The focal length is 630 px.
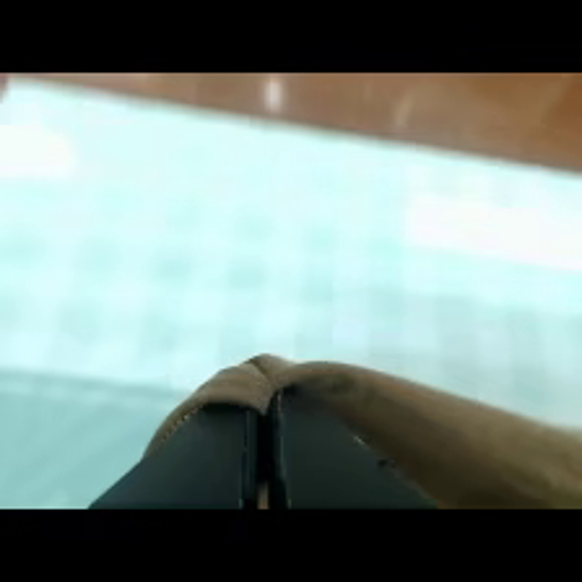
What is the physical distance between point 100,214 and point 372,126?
0.355 metres

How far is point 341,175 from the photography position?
2.444ft

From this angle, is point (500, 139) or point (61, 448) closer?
point (61, 448)

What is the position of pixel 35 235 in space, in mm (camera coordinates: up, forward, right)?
(68, 638, -241)

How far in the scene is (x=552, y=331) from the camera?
69.0 centimetres

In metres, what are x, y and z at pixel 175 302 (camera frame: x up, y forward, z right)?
(-0.001, 0.633, -0.097)

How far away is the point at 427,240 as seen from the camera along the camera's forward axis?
28.45 inches

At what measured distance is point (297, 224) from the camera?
0.704m

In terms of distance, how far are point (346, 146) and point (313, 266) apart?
0.568 ft

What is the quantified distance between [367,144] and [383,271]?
0.578ft

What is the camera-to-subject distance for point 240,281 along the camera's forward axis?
25.88 inches

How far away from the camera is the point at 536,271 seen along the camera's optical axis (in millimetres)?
727

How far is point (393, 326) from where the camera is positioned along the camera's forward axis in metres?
0.662

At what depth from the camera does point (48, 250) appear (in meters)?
0.634

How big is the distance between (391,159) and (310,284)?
213mm

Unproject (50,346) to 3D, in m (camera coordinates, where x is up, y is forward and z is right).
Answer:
(-0.043, 0.593, -0.209)

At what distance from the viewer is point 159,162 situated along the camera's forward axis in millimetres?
701

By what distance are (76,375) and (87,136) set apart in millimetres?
280

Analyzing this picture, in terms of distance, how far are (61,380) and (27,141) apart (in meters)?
0.278
